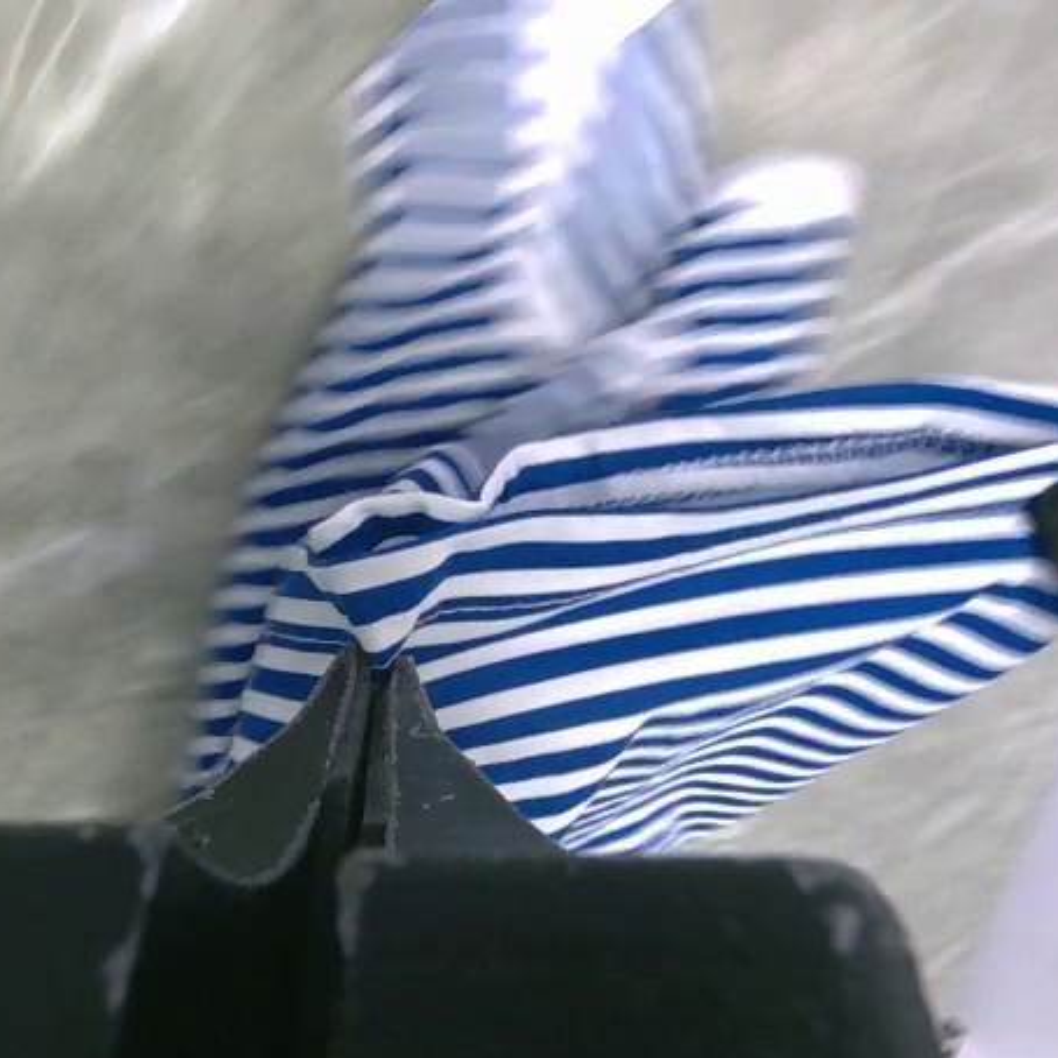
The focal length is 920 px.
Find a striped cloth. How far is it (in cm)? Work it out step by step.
Position in the image: (669, 576)
Edges: (312, 359), (1039, 555)
Apparent size = sqrt((1039 - 312)^2 + (555 - 359)^2) = 753 px
Real size: about 15.5 cm
Depth = focal length * real size / apparent size = 920 * 15.5 / 753 = 18.9 cm
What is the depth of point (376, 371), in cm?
21.7
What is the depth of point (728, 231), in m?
0.251
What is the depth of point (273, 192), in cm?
19.5
